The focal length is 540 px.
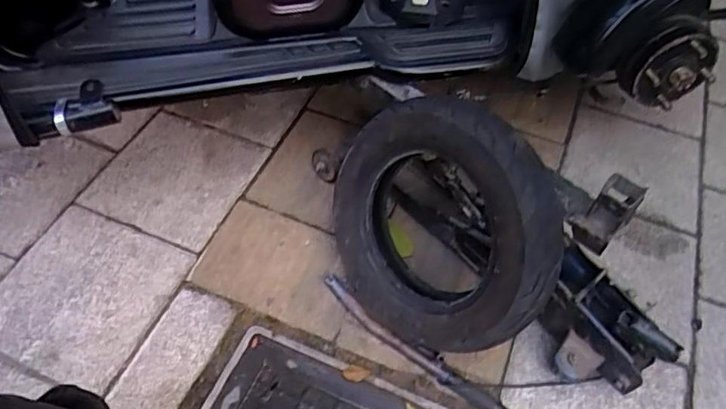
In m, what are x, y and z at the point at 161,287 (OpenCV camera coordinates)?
(-0.307, 0.127, 0.825)

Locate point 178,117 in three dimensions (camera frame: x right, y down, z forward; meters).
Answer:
(-0.349, -0.165, 1.028)

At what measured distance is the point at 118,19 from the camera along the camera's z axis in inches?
32.26

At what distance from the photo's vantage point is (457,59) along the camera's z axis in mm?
778

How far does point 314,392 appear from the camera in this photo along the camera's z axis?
0.759 m

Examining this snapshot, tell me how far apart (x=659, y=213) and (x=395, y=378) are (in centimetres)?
54.2

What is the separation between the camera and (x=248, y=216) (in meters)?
0.910

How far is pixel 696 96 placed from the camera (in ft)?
3.604

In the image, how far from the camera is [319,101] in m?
1.037

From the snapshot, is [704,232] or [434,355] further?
[704,232]

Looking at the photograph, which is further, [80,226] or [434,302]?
[80,226]

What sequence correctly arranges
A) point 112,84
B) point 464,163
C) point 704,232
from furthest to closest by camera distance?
point 704,232 > point 112,84 > point 464,163

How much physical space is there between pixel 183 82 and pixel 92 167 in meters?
0.339

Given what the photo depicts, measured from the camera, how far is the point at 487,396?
2.452 ft

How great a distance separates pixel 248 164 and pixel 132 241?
0.237 m

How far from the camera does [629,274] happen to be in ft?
2.826

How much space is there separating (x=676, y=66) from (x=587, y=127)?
0.860ft

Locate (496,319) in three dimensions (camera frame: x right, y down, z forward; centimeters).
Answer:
(15.8, 13.6, 64.1)

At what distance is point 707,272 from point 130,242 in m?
0.926

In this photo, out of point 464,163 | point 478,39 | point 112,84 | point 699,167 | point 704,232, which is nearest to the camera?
point 464,163

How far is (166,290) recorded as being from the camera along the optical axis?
0.824 metres

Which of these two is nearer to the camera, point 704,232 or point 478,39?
point 478,39

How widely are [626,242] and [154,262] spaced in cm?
76.7
